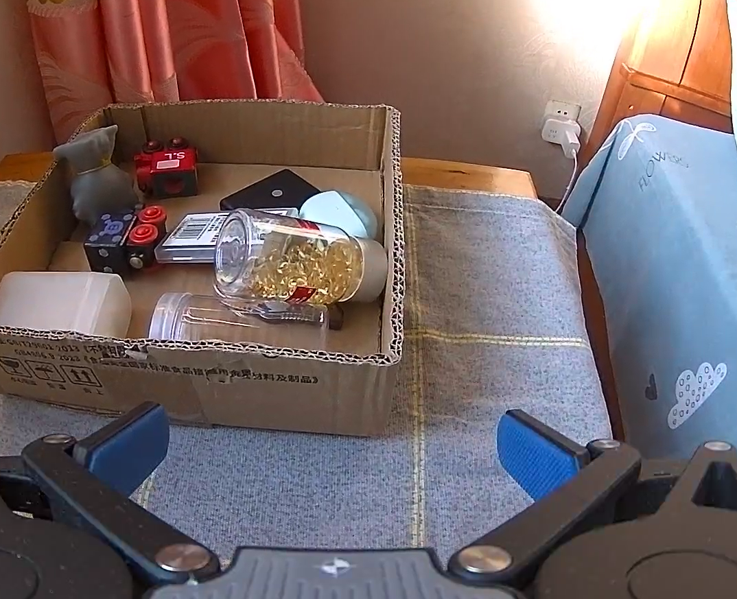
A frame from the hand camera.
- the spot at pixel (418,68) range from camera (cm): 102.3
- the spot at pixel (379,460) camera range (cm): 27.2
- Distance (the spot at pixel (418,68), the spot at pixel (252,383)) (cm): 97.0
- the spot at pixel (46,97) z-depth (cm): 50.2
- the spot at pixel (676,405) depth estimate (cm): 62.6
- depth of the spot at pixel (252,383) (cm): 23.2
